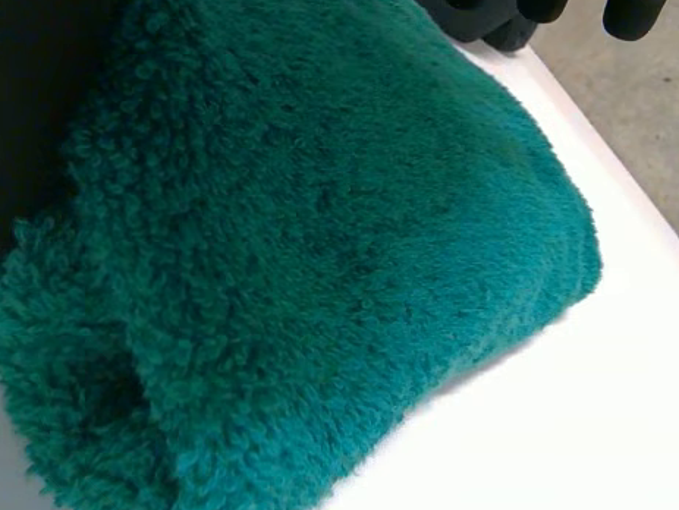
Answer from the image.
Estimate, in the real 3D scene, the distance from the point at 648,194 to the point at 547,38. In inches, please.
10.9
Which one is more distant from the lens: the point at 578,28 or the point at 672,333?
point at 578,28
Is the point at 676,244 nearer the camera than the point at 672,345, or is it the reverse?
point at 672,345
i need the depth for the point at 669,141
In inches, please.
25.8
